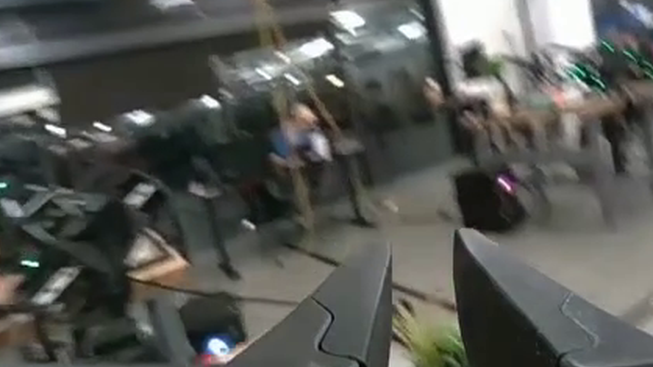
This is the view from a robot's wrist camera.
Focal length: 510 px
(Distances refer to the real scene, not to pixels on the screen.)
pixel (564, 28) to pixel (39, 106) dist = 3.9 metres
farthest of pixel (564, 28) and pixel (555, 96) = Pixel (564, 28)
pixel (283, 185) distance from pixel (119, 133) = 1.2 metres
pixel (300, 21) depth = 4.2 metres
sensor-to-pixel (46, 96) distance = 3.6 metres
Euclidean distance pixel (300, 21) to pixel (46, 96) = 1.9 metres
